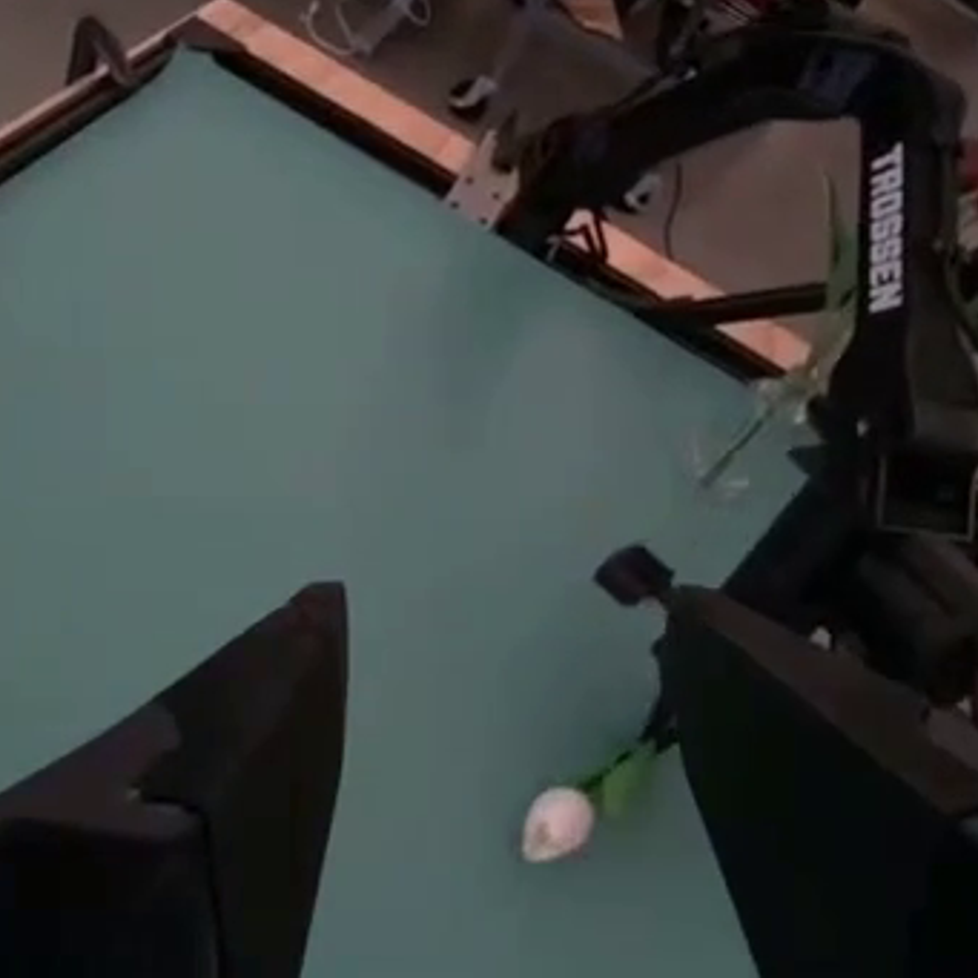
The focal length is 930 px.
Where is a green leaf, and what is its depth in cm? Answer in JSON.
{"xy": [629, 775], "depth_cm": 57.4}
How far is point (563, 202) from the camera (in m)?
0.855
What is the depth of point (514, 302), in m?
0.848
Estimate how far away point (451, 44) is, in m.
3.272
